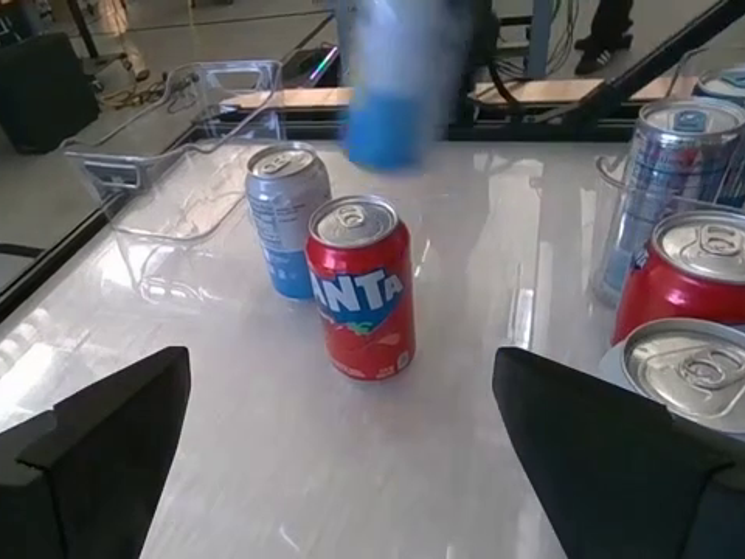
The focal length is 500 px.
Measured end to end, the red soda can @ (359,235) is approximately five inches.
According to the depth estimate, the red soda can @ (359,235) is twelve inches from the camera.
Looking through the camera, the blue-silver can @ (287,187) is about fifteen inches away.
